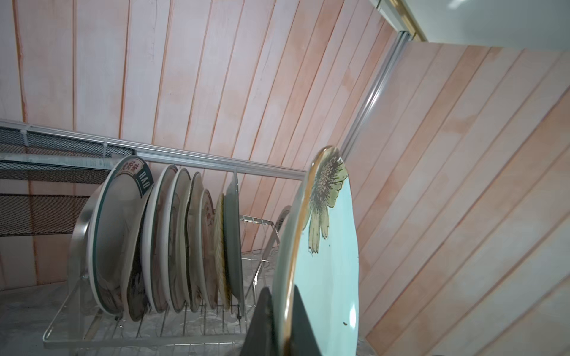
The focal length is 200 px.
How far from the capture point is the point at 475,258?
57.1 centimetres

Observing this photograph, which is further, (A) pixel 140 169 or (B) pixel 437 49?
(B) pixel 437 49

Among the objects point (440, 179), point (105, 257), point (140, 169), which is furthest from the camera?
point (440, 179)

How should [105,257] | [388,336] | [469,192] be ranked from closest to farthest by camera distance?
1. [105,257]
2. [469,192]
3. [388,336]

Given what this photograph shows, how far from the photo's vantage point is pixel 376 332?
2.487 feet

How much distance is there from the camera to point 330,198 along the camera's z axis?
16.0 centimetres

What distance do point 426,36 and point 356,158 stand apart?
45.9 cm

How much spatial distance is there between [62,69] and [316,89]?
2.040ft

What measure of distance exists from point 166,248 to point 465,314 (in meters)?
0.809

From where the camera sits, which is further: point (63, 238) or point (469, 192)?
point (469, 192)

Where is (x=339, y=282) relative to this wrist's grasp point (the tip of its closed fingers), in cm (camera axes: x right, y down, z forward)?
(5.3, 2.9, 7.7)

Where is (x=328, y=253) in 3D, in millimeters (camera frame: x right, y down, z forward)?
(40, 53, 161)

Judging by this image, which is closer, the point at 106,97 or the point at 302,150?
the point at 106,97

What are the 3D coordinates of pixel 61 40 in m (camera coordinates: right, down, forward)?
(-0.386, -0.238, 0.355)

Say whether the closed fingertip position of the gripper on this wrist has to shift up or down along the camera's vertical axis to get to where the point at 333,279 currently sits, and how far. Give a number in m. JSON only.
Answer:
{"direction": "down", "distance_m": 0.023}

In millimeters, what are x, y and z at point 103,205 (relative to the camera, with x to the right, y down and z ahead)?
(-191, 22, 216)

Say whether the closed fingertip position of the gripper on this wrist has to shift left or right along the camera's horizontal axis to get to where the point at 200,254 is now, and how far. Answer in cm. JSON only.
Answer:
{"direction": "left", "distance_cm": 9.7}

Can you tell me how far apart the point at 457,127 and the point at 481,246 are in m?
0.336

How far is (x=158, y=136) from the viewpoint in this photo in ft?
1.661

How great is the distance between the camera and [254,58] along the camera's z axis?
0.543m

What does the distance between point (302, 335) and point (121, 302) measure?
0.860 feet

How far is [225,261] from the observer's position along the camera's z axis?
27.2 cm

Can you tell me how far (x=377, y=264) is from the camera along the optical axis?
2.531 ft

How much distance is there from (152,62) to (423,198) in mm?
855

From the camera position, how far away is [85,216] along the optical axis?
0.763 feet

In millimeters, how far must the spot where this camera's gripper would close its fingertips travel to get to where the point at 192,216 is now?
215

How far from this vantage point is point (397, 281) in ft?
2.351
